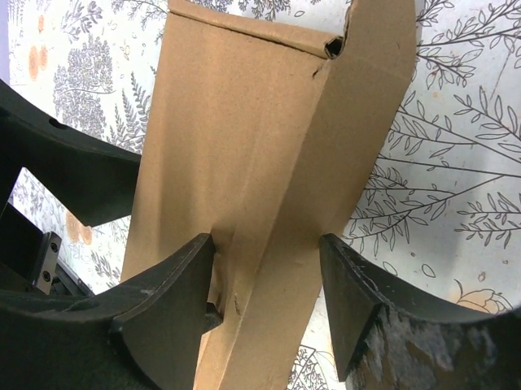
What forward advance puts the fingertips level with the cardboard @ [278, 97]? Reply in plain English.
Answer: Ignoring sideways offset, the cardboard @ [278, 97] is ahead of the fingertips along the approach axis by 2.0 centimetres.
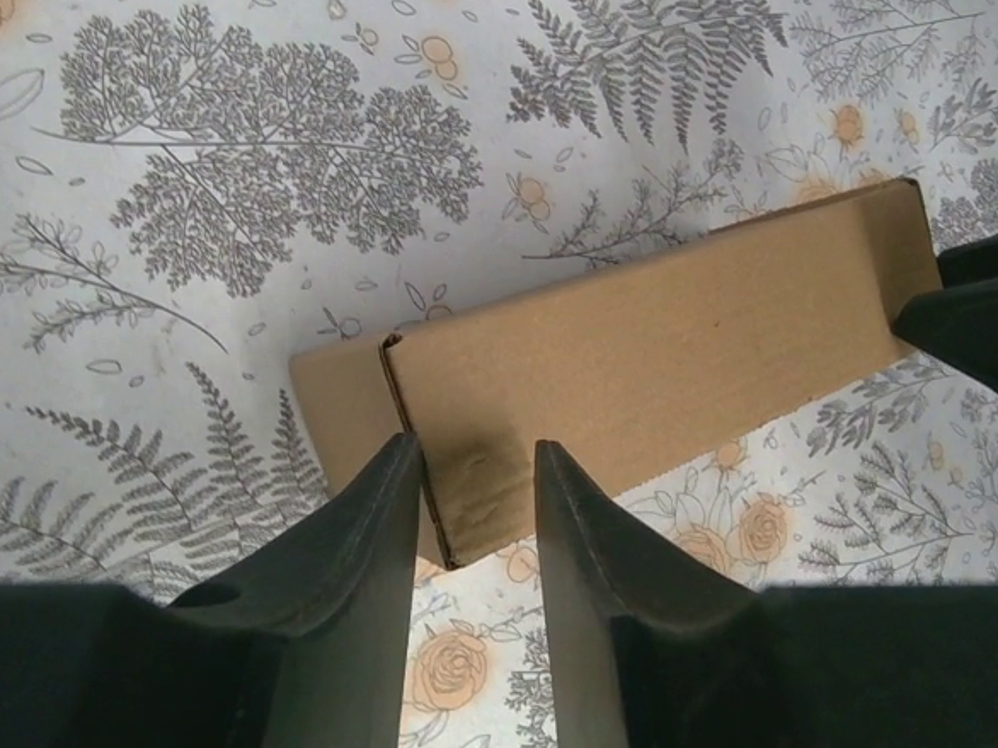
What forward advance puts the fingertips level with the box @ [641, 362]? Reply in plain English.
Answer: Ignoring sideways offset, the box @ [641, 362] is ahead of the fingertips along the approach axis by 3.0 centimetres.
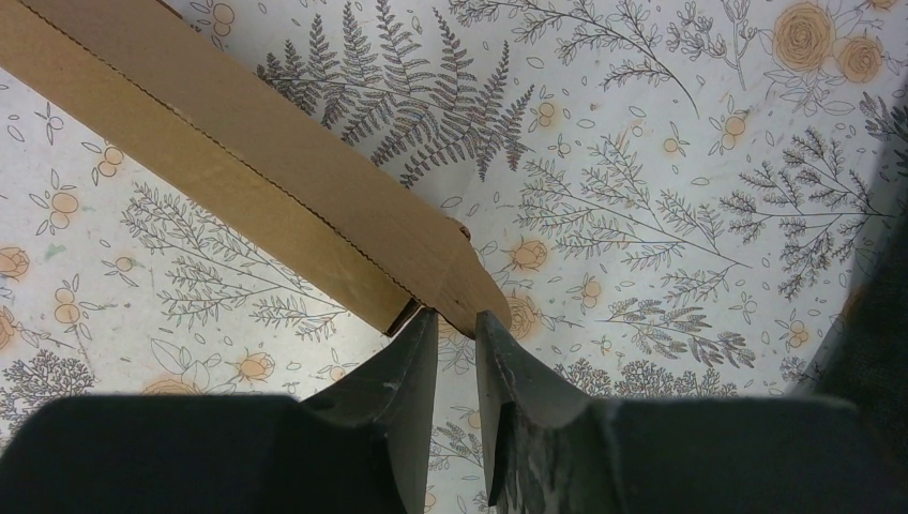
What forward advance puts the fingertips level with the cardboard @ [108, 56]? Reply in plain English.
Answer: Ignoring sideways offset, the cardboard @ [108, 56] is ahead of the fingertips along the approach axis by 5.4 centimetres.
